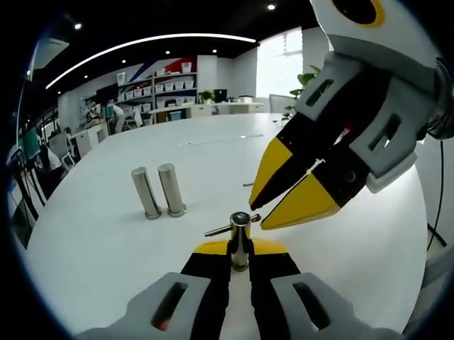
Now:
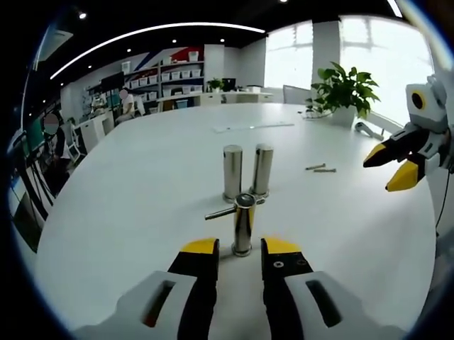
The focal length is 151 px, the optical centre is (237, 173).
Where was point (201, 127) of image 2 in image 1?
[167, 143]
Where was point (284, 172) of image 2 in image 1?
[215, 189]
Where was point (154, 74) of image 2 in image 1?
[148, 85]
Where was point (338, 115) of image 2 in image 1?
hidden
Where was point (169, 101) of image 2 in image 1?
[162, 113]
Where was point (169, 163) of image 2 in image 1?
[123, 180]
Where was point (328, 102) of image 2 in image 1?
hidden
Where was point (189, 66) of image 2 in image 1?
[182, 77]
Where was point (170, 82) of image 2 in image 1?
[164, 94]
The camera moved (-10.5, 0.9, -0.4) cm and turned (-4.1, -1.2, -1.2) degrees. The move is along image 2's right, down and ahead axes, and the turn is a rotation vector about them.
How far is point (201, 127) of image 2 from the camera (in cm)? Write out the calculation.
Match in image 1: (167, 143)
Lens distortion: too large to triangulate
Depth ≈ 44.5 cm
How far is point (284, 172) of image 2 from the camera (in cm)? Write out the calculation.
Match in image 1: (215, 189)
Lens distortion: small
With the camera's turn undone = (215, 189) rotated by (4.1, 1.2, 1.2) degrees = (218, 178)
Parallax in x = 218 - 284 = -66 px
Pixels from centre = 218 - 237 = -19 px
Depth = (focal length · move right - pixels from centre · move ahead) / parallax = (151 · (-10.5) - (-19) · (-0.4)) / (-66) = (-1585.5 - 7.6) / (-66) = -1593.1 / (-66) = 24.1 cm
